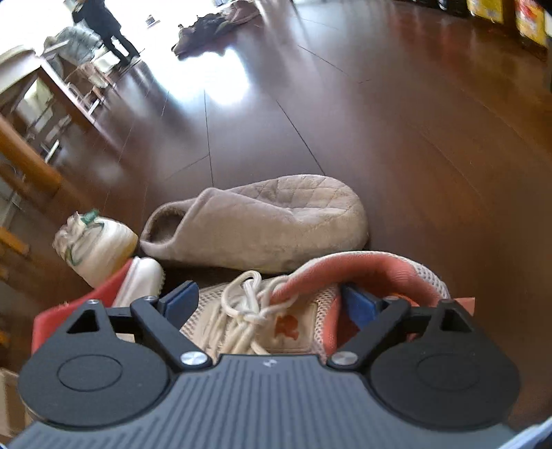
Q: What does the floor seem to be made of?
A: It seems to be made of dark, glossy wood.
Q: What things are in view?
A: Sneaker, slipper, other footwear, gripper, floor, wooden furniture legs
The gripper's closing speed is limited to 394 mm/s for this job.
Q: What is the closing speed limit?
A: The closing speed limit is 394 mm/s.
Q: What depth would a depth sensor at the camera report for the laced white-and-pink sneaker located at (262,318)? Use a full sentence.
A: The z-distance from the camera to the laced white-and-pink sneaker located at (262,318) is 11.4 cm.
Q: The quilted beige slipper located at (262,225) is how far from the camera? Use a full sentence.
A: From the lens, the quilted beige slipper located at (262,225) is about 19.9 cm away.
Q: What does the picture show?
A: A dark gripper is close to a laced sneaker, with a slipper and other footwear lying on a shiny brown floor.
